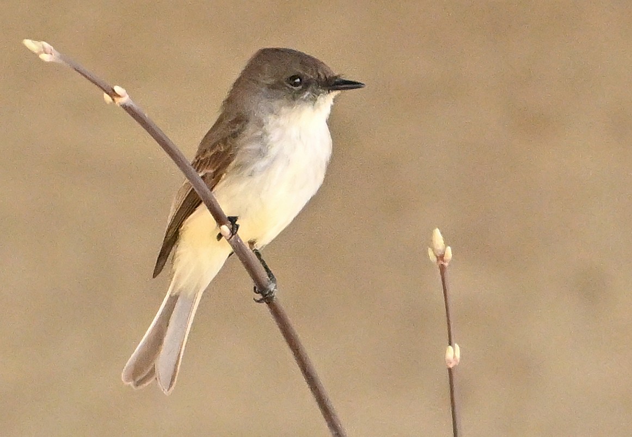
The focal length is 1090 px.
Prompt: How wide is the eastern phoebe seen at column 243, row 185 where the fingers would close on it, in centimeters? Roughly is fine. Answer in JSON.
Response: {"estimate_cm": 5}

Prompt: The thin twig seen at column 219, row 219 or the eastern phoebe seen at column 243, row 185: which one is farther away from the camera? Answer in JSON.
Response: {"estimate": "eastern phoebe"}

